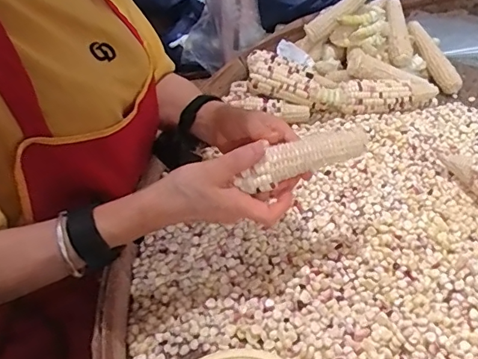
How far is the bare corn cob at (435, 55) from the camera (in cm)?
85.9
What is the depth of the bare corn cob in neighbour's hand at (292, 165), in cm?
45.8
